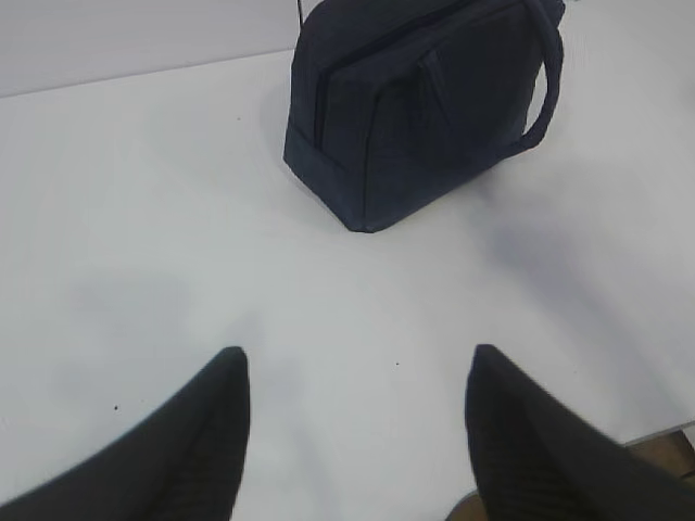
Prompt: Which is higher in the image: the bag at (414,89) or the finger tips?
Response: In the image, the bag at (414,89) appears higher than the finger tips.

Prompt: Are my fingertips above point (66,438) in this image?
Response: Yes.

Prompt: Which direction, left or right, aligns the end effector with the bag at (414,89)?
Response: The answer is right.

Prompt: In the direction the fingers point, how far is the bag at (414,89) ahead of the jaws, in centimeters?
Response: Still 31.7 centimeters.

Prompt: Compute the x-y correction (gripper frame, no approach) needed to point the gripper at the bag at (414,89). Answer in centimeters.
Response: Shift 4.6 centimeters right and 3.6 centimeters up.

